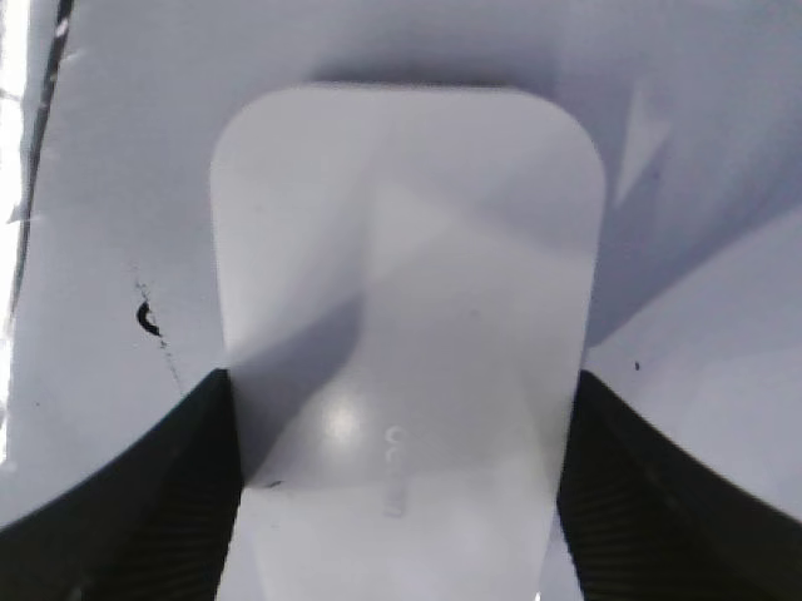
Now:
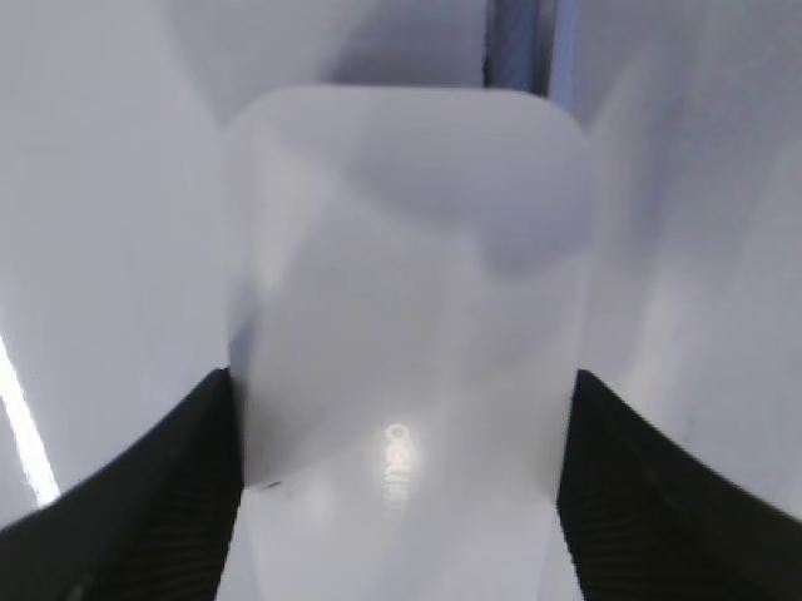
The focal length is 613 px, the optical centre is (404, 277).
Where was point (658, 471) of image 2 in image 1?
on the gripper
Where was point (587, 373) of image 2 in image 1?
on the gripper
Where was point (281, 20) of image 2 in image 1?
out of view
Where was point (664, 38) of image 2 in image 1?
out of view
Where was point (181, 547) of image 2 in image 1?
on the gripper
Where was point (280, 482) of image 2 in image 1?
moved
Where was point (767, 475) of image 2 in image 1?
out of view
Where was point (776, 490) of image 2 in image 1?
out of view
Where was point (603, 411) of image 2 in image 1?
on the gripper
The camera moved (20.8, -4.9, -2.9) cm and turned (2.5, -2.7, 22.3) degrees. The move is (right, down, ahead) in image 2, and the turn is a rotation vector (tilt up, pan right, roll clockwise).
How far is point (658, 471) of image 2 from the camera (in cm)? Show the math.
In image 1: it moves with the camera, so can't triangulate
Depth by eye: about 8.2 cm
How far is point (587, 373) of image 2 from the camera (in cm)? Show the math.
In image 1: it moves with the camera, so can't triangulate
Depth by eye: about 11.3 cm
